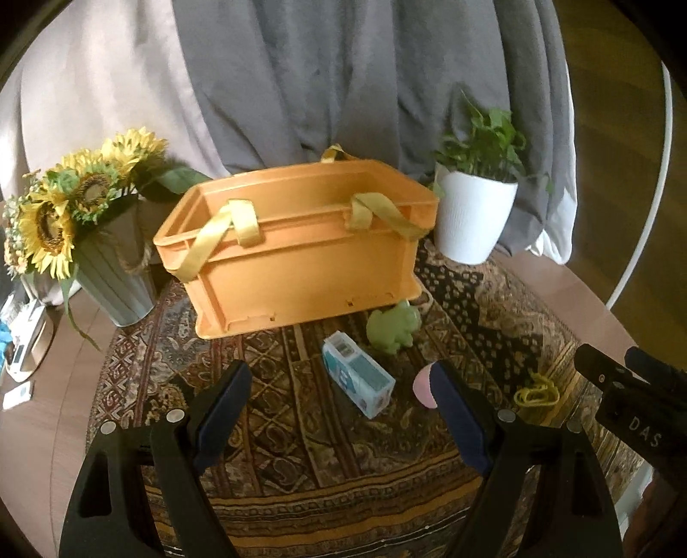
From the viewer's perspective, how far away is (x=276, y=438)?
0.207 meters

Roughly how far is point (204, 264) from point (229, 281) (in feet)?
0.113

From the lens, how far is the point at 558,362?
0.244m

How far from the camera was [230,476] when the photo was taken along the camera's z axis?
0.571 feet

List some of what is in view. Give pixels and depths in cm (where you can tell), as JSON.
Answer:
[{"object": "pink disc", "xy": [423, 384]}, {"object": "brown paisley-patterned rug", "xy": [300, 450], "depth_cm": 19.9}, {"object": "light blue packet", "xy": [358, 376], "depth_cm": 20.2}, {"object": "pale green frog toy", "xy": [393, 328], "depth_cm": 27.2}, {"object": "crate", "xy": [300, 262], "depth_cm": 26.6}]

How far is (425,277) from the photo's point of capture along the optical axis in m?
0.377

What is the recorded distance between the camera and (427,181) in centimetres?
50.4

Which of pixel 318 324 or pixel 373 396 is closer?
pixel 373 396

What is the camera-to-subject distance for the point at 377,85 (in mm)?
294

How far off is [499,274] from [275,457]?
16.31 inches

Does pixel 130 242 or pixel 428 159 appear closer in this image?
pixel 130 242

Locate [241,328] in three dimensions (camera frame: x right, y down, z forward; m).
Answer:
(-0.115, 0.043, 0.289)

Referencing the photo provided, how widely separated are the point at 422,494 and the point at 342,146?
0.453 meters

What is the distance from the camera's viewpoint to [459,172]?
1.027 ft

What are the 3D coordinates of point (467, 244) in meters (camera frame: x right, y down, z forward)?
(0.204, -0.075, 0.381)

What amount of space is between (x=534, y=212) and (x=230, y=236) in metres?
0.491

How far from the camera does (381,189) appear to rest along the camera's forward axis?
34.8cm

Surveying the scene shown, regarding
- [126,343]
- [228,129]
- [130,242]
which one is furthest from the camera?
[228,129]
